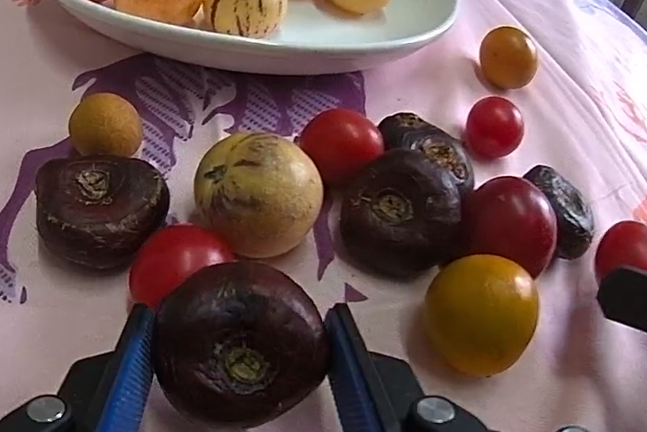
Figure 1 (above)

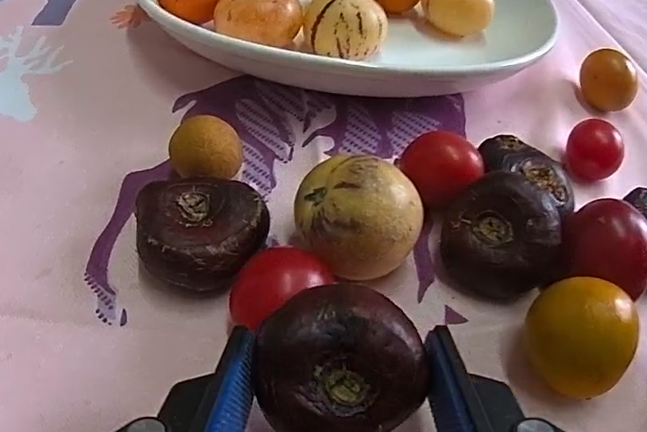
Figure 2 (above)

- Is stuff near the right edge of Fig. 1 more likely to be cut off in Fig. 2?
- Yes.
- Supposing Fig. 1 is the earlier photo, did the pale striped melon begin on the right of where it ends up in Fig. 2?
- No.
